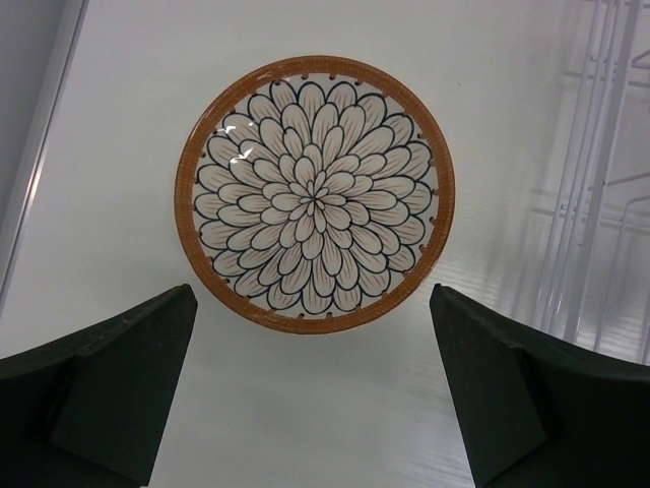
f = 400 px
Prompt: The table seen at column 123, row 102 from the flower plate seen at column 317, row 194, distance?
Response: My estimate is 20.0 centimetres.

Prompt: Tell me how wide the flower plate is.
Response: Roughly 20.5 centimetres.

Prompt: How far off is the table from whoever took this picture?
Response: The camera is 35.3 centimetres from the table.

